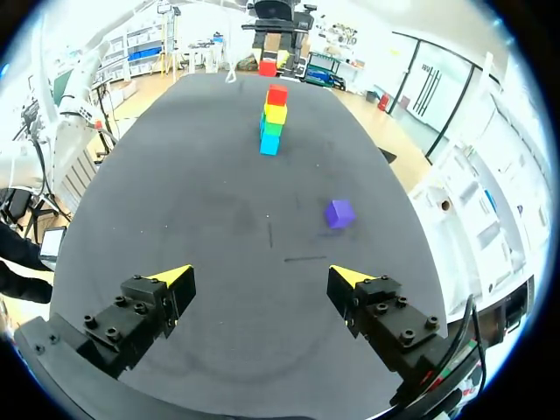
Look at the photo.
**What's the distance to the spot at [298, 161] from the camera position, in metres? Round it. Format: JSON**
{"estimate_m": 0.33}

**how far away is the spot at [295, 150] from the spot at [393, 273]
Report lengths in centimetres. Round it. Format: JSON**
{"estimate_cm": 28}

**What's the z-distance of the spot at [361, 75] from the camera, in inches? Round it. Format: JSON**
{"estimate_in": 129}

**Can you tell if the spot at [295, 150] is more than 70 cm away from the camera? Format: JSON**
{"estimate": false}

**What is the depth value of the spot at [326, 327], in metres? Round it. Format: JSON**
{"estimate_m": 0.17}

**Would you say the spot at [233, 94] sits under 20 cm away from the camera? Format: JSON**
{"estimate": false}

